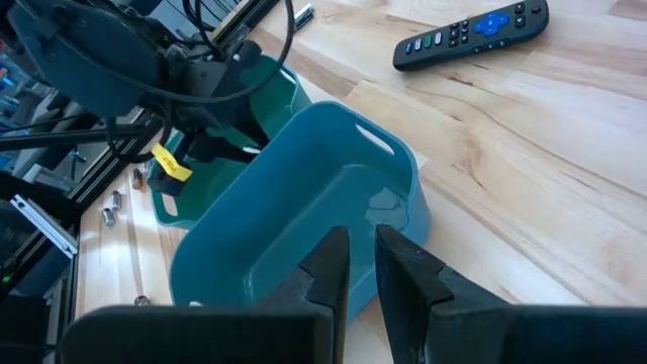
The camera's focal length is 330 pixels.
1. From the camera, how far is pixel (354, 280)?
26.9 centimetres
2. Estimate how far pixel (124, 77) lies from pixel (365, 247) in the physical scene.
22.6 centimetres
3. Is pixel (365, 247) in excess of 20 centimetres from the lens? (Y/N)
Y
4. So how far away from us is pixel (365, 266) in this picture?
26.9 centimetres
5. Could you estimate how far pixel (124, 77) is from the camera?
23.6 centimetres
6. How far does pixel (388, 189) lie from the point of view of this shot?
29.2 centimetres
